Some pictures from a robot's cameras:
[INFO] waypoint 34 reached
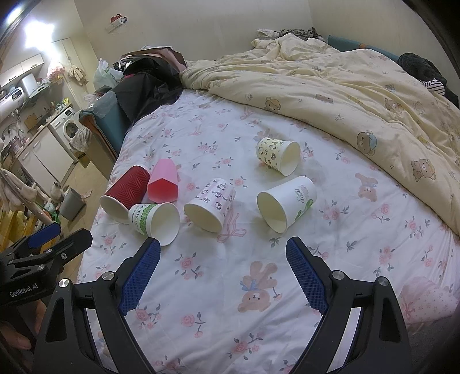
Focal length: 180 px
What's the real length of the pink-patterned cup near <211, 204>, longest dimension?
9.1 centimetres.
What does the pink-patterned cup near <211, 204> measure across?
5.5 centimetres.
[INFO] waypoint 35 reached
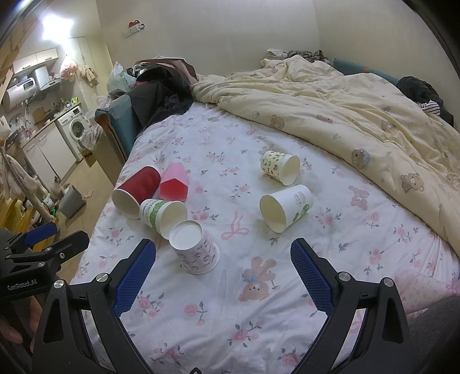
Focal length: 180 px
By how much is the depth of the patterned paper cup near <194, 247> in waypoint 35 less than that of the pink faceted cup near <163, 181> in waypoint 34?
9.2 centimetres.
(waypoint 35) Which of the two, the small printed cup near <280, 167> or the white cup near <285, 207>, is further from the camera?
The small printed cup.
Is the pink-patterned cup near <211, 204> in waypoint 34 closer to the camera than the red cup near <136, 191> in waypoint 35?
Yep.
